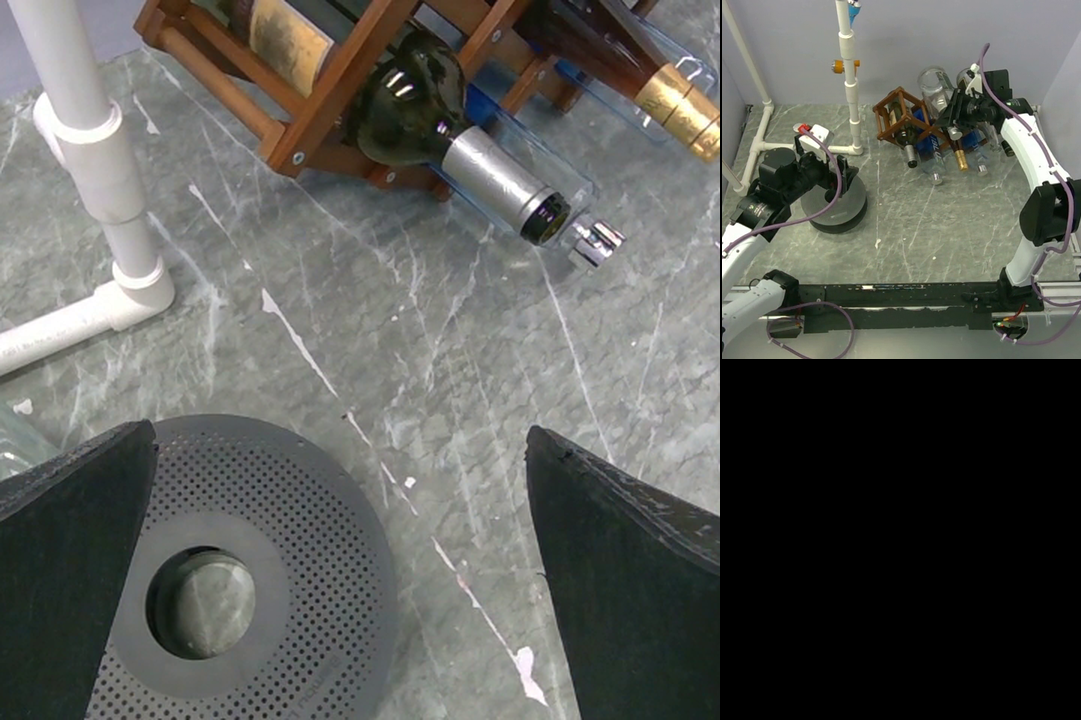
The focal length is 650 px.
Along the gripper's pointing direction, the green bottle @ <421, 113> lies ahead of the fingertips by 24.0 centimeters.
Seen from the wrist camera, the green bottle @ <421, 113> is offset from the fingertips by 3.4 centimeters right.
